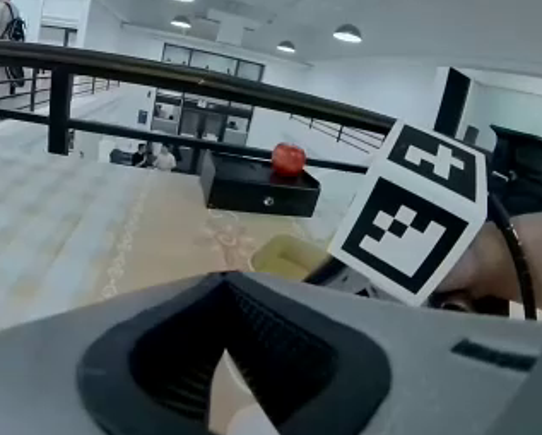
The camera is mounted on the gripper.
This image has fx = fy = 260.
(1) Measure the spot at pixel x=224, y=223 to the spot at pixel x=28, y=115, straight line. Give it in centimetres.
Solution: 71.4 centimetres
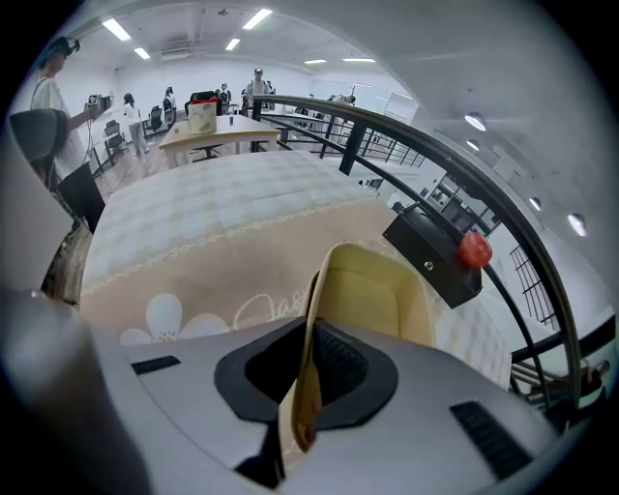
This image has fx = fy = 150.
(2) Measure the spot at pixel x=415, y=221 to the spot at pixel x=196, y=135, straight line. Give it in centimetres.
Solution: 113.8 centimetres
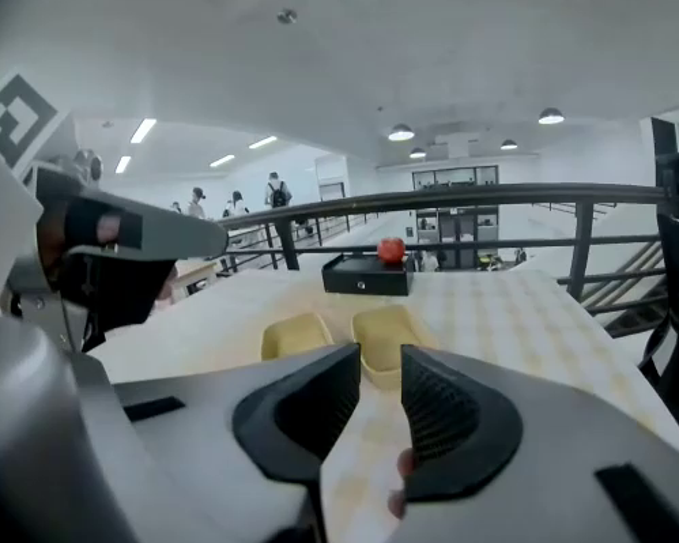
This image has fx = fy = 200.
(3) Measure the spot at pixel x=218, y=124 to the spot at pixel x=430, y=78, straight line. Give it in centimetres.
Solution: 417.9 centimetres
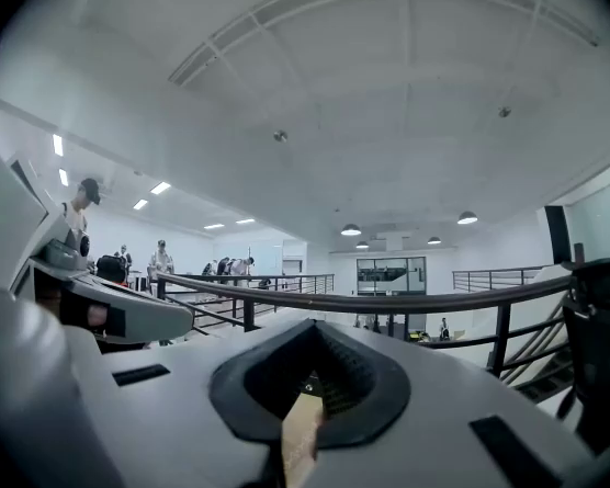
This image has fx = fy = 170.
(4) Measure the spot at pixel x=383, y=106 to the spot at pixel x=313, y=196, straight line. Give it in centimetres.
Solution: 324.6 centimetres
